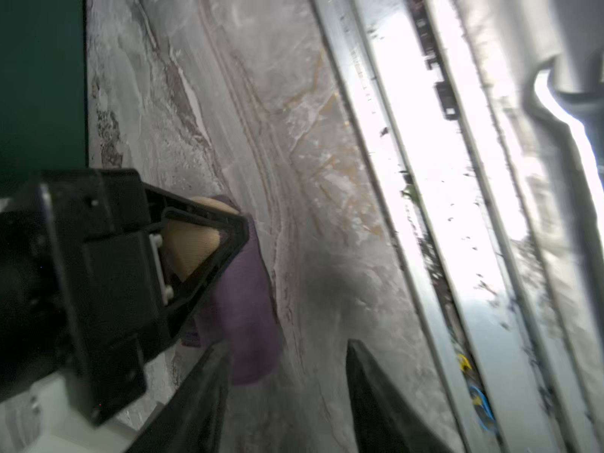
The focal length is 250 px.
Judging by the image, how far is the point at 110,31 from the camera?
182mm

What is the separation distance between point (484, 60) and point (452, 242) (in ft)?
0.266

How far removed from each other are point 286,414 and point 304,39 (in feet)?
0.784

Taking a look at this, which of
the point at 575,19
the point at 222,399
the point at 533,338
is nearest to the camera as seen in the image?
the point at 222,399

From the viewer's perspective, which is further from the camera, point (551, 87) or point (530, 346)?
point (530, 346)

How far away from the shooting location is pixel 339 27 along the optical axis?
134 millimetres

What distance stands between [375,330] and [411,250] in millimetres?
52

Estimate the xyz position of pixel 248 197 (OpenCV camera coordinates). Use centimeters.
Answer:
(-3.7, -1.9, 17.2)

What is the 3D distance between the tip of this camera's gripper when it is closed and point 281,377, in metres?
0.112

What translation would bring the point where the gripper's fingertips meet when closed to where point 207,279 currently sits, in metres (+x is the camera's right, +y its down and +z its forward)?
(-0.044, -0.021, 0.035)

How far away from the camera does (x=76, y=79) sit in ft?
0.629

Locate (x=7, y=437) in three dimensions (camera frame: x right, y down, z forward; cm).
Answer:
(-46.9, 31.4, 39.6)

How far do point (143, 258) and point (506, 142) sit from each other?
0.156 m

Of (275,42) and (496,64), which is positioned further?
(275,42)

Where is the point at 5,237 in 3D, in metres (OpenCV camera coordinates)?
(-0.088, 0.003, 0.071)

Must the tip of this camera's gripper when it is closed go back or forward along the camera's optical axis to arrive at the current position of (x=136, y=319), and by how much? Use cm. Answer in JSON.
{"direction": "back", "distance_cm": 2.1}

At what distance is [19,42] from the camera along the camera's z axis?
0.154 meters

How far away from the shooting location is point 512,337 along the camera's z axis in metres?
0.138

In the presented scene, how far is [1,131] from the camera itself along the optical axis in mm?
156

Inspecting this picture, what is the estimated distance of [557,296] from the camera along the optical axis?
0.414 feet

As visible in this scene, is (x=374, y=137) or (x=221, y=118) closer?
(x=374, y=137)

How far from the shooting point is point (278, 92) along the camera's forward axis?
0.497ft

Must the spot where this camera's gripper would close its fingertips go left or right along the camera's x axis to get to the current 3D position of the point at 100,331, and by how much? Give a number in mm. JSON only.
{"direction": "left", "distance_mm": 49}

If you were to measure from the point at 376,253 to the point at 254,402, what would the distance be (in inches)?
5.96

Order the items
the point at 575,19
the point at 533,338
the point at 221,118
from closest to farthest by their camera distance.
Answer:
the point at 575,19 → the point at 533,338 → the point at 221,118

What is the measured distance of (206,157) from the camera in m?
0.177

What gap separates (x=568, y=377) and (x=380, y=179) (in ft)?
0.414
